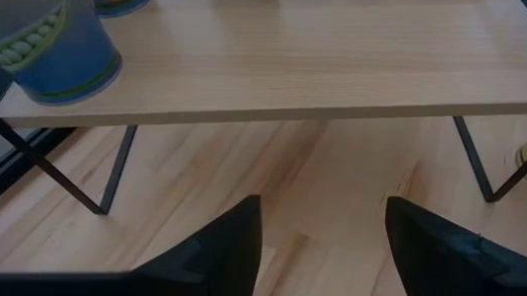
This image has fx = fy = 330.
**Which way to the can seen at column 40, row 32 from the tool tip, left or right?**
Left

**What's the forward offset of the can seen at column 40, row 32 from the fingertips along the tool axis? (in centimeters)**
10.0 centimeters

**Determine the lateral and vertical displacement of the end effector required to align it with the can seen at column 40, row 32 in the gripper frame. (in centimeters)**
15.8 centimeters to the left and 5.9 centimeters up

